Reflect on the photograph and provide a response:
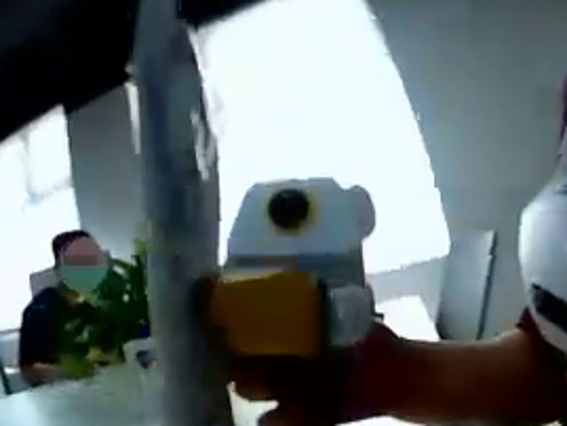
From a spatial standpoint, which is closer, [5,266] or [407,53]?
[407,53]

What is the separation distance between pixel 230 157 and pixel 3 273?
248.7 centimetres

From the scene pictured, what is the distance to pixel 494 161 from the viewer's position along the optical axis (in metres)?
2.301

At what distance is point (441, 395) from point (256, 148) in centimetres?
259.7

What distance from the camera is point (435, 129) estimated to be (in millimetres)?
2438

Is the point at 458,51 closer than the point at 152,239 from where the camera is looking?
No

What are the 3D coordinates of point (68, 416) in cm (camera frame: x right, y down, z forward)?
(-43.3, 41.9, 76.1)

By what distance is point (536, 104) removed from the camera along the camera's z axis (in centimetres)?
220.3

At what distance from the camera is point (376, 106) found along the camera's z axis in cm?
257.4

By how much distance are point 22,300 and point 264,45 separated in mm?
2926

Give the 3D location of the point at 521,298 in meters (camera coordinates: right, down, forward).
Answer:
(1.351, 0.437, 2.186)

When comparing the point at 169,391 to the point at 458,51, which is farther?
the point at 458,51

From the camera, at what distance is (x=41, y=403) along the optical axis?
0.923 m

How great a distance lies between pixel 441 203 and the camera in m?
2.405

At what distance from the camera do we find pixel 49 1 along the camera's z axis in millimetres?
2513

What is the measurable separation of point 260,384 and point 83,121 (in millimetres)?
3528

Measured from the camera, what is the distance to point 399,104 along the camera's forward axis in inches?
99.31

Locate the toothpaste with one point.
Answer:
(182, 319)
